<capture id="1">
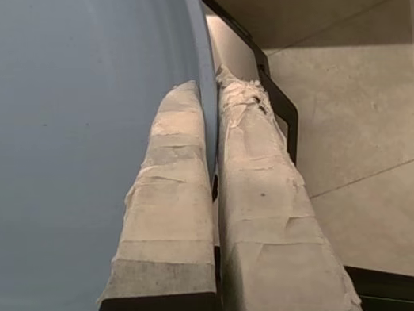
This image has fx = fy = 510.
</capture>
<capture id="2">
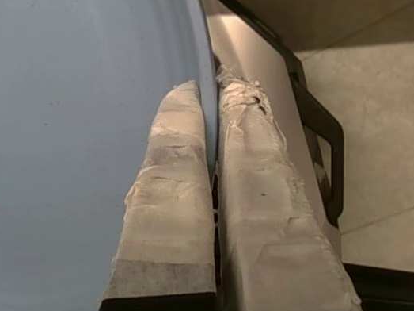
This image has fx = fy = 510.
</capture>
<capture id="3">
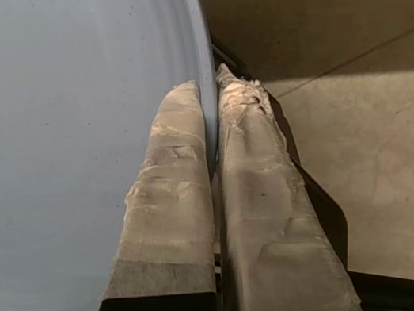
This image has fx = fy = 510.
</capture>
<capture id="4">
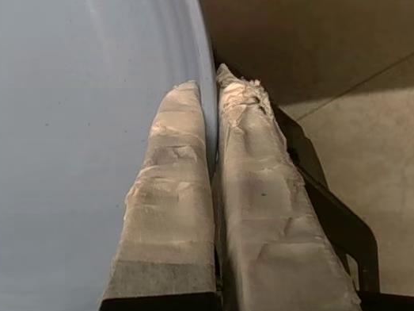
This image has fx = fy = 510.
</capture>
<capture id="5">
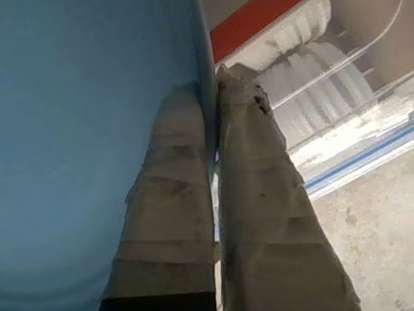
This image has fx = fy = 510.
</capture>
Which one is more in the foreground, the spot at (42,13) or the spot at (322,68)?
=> The spot at (42,13).
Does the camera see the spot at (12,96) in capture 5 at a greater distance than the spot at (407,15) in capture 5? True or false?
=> False.
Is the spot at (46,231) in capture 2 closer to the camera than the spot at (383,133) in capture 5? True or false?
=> True.
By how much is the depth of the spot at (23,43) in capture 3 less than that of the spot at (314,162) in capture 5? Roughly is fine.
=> 19 centimeters.
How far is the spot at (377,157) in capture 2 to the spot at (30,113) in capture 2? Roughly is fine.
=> 86 centimeters.
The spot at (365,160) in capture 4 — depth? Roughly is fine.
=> 66 centimeters.
